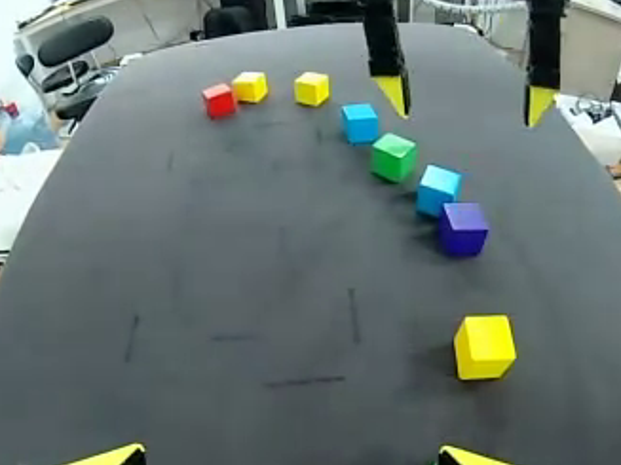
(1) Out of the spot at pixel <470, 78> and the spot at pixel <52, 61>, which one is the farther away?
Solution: The spot at pixel <52, 61>.
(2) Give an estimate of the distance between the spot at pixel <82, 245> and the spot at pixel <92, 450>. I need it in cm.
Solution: 20.4 cm.
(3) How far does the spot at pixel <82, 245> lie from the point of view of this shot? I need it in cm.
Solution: 34.4 cm.
